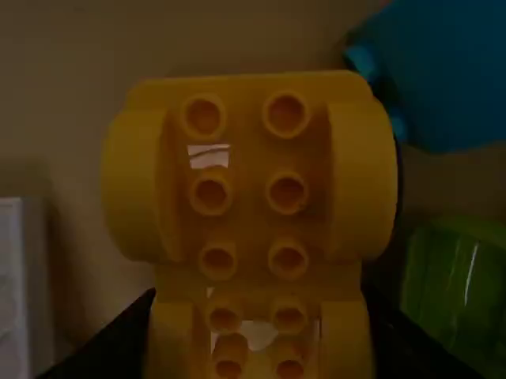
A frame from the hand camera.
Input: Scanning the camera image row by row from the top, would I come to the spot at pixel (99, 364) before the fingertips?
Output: No.
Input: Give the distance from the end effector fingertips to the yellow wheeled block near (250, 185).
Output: 5 centimeters.
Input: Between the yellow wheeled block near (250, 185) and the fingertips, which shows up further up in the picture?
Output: The yellow wheeled block near (250, 185).
